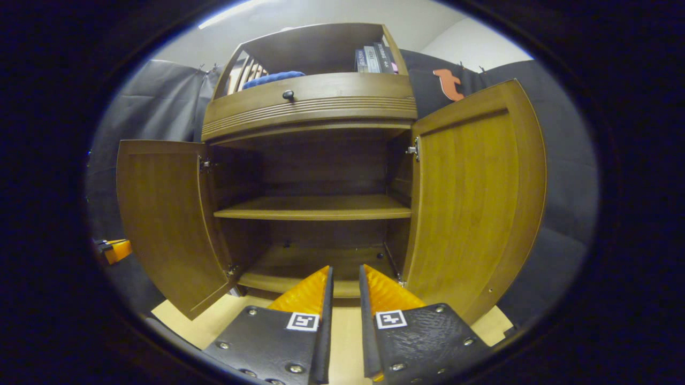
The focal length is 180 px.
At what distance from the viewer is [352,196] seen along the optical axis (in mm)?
596

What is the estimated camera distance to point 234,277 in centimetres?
41.2

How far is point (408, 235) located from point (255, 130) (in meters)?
0.491

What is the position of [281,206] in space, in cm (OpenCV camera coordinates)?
(-17.5, 3.0, 45.9)

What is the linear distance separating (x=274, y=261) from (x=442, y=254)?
1.978 ft

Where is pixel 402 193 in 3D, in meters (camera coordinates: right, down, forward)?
(0.172, -0.011, 0.471)

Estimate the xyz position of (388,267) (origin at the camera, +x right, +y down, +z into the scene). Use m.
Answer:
(0.167, 0.296, 0.560)

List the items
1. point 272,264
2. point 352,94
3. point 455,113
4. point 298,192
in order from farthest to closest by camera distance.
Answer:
point 298,192 > point 272,264 > point 352,94 > point 455,113

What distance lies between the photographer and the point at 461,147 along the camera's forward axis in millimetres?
180

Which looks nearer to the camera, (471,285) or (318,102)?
(471,285)

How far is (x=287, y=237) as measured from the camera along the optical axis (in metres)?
0.759

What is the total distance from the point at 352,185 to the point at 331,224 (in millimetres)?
216

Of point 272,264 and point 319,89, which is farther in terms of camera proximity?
point 272,264

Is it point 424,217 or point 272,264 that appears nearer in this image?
point 424,217

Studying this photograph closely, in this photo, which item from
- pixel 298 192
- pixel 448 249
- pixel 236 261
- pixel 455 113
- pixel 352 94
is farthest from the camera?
pixel 298 192

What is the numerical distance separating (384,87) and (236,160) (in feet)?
1.698

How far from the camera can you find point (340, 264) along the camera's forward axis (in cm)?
59.6

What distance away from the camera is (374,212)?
374 millimetres

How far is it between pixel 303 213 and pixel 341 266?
1.112 feet

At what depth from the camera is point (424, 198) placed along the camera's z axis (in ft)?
1.034

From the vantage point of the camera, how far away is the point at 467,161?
0.170 meters

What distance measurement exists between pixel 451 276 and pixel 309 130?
1.389 ft

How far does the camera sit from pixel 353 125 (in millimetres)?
331
